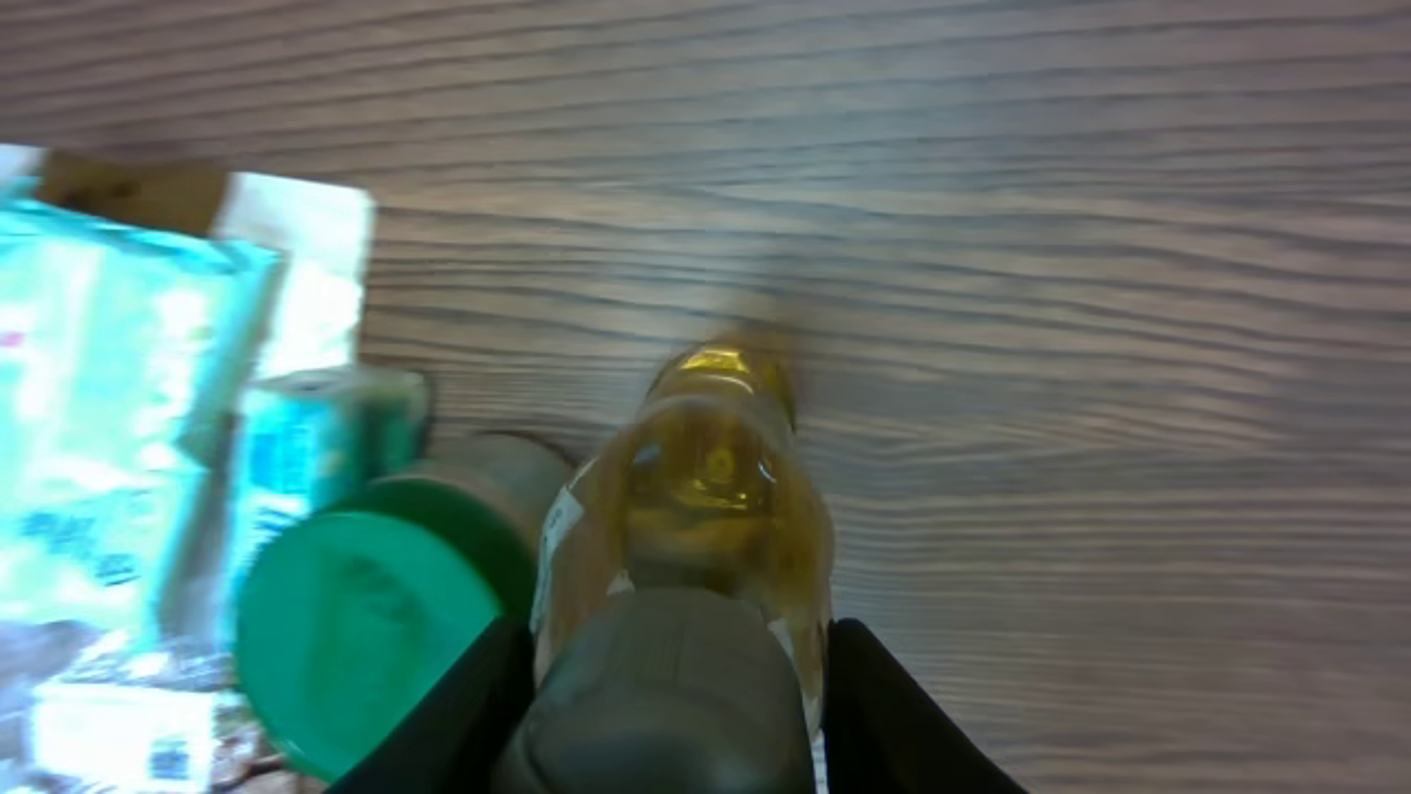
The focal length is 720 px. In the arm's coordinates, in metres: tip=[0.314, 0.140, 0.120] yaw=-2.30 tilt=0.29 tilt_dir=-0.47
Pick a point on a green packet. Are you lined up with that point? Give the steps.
Green packet: pixel (135, 305)
Where the gripper would land: (733, 447)
Offset right in the picture ~ -0.167 m
Offset up in the picture ~ 0.044 m
Picture right, in the arm's axes = (cos(yaw), sin(yaw)) = (cos(-2.30), sin(-2.30)) = (-0.666, -0.746)
Picture up, in the arm's axes = (-sin(yaw), cos(yaw)) = (0.746, -0.666)
Move = offset right * picture right + offset up * picture up = -0.167 * (-0.666, -0.746) + 0.044 * (0.746, -0.666) = (0.144, 0.095) m
Goal = tip + move = (0.314, 0.140) + (0.144, 0.095) = (0.458, 0.235) m
Length of the move = sqrt(0.144**2 + 0.095**2) = 0.173 m
Lined up (within 0.02 m)? 0.173 >= 0.02, so no
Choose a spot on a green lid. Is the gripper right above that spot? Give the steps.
Green lid: pixel (380, 585)
Where the gripper would land: (733, 447)
Offset right in the picture ~ -0.071 m
Offset up in the picture ~ -0.014 m
Picture right, in the arm's axes = (cos(yaw), sin(yaw)) = (cos(-2.30), sin(-2.30)) = (-0.666, -0.746)
Picture up, in the arm's axes = (-sin(yaw), cos(yaw)) = (0.746, -0.666)
Move = offset right * picture right + offset up * picture up = -0.071 * (-0.666, -0.746) + (-0.014) * (0.746, -0.666) = (0.037, 0.062) m
Goal = tip + move = (0.314, 0.140) + (0.037, 0.062) = (0.351, 0.202) m
Length of the move = sqrt(0.037**2 + 0.062**2) = 0.072 m
Lined up (within 0.02 m)? 0.072 >= 0.02, so no
